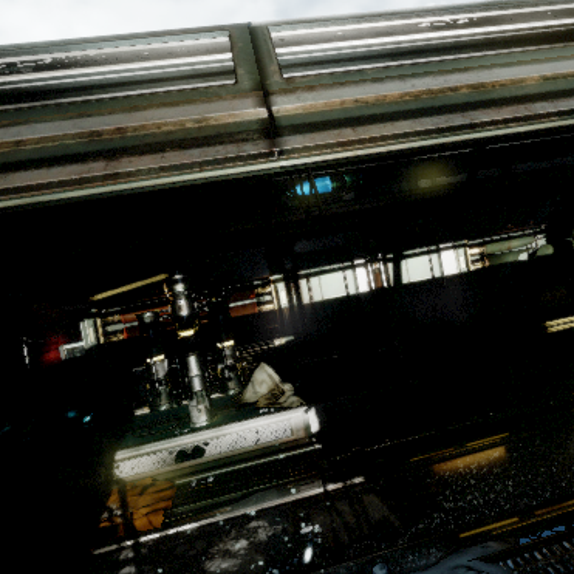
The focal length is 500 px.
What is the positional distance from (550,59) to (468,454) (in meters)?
5.32

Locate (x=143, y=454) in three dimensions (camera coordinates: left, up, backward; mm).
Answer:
(2030, -2406, -8020)

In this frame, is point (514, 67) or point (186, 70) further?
point (186, 70)

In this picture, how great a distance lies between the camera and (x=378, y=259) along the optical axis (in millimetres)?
9579

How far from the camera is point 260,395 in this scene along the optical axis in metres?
9.09

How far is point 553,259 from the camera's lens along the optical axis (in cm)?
1008

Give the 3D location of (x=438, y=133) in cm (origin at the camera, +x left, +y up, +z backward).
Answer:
(-55, 55, -167)

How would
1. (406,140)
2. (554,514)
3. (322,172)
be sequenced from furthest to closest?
(322,172)
(554,514)
(406,140)

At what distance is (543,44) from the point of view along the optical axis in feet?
10.5

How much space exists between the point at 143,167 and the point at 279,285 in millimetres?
8109

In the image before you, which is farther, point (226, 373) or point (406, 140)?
point (226, 373)

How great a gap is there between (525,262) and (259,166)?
9.68 metres

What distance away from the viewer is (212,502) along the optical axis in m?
6.68

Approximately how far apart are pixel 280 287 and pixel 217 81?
6.73m

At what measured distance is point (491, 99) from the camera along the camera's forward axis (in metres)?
1.80

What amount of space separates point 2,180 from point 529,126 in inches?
68.9

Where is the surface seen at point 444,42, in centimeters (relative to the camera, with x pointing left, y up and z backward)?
(-102, 160, -297)

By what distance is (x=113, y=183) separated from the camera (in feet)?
5.44

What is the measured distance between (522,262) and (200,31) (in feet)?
30.0

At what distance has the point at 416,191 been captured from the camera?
842 centimetres

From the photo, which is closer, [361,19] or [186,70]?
[361,19]

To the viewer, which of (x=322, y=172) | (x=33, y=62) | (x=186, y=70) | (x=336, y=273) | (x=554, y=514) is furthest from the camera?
(x=336, y=273)

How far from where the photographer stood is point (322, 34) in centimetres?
408
